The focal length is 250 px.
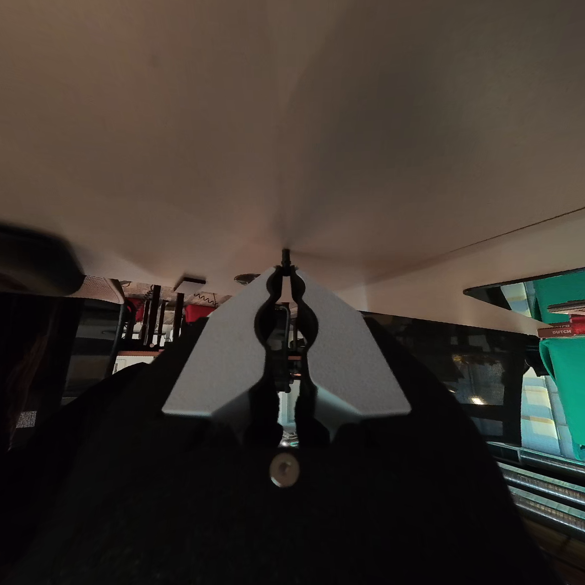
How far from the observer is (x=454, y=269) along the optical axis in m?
0.19

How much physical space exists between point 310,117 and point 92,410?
375 millimetres

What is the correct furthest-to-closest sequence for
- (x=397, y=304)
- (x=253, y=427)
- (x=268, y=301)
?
1. (x=397, y=304)
2. (x=253, y=427)
3. (x=268, y=301)

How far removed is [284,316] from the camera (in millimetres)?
1985

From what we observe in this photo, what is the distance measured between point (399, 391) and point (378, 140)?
7.4 cm

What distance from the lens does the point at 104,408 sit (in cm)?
29.2

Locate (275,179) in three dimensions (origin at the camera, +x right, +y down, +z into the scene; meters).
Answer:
(-0.007, -0.042, 0.095)

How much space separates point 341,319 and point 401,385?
0.102 ft

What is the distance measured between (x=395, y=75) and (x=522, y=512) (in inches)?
243.35

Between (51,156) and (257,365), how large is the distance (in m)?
0.10

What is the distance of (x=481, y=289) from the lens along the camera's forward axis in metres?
0.24

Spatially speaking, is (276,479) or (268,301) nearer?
(276,479)

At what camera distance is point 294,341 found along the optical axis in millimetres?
2839

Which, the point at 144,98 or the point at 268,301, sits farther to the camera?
the point at 268,301

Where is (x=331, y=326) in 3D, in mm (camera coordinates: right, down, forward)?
(14, 12, 91)

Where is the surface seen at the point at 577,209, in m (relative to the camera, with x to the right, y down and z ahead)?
(0.124, -0.036, 0.112)

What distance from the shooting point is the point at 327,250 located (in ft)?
0.51

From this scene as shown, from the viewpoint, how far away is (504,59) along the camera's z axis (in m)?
0.06

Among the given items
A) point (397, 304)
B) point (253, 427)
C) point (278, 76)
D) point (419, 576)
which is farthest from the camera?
point (397, 304)

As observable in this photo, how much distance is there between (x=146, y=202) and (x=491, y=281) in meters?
0.26

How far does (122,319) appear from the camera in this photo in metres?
1.60

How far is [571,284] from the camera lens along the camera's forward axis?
8.74 inches

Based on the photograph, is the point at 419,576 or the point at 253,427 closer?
the point at 419,576
